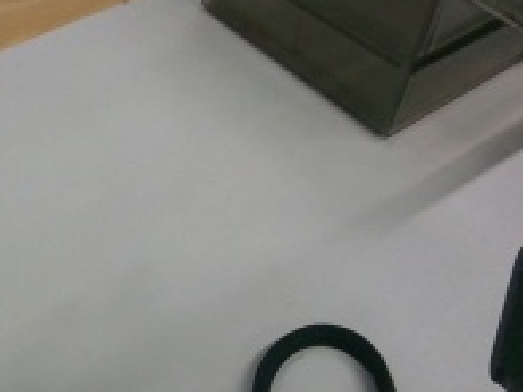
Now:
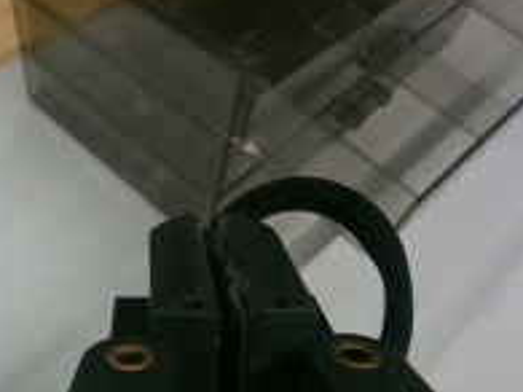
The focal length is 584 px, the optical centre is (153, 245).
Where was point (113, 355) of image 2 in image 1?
on the gripper
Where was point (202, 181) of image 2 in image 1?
[396, 50]
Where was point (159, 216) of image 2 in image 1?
[333, 112]
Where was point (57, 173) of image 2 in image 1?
[228, 69]
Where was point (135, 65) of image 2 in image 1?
out of view
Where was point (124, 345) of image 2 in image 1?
on the gripper
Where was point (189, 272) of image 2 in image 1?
on the gripper
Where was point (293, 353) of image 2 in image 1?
on the gripper
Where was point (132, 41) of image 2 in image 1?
out of view
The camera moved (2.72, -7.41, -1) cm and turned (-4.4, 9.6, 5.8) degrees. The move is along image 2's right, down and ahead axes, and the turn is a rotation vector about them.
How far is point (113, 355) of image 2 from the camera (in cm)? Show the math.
Same point in image 1: it moves with the camera, so can't triangulate
Estimated depth: about 7.3 cm
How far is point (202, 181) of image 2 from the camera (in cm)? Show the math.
Same point in image 1: (396, 50)
Lens distortion: small
Corrected for the turn = (396, 50) rotated by (4.4, -9.6, -5.8) degrees = (271, -8)
Shift in y = -8 - 181 = -189 px
Pixels from centre = -8 - 245 = -253 px
Depth = (focal length * move down - pixels from centre * move ahead) / shift = (584 * (-7.41) - (-253) * (-1)) / (-189) = (-4327.44 - 253) / (-189) = -4580.44 / (-189) = 24.2 cm
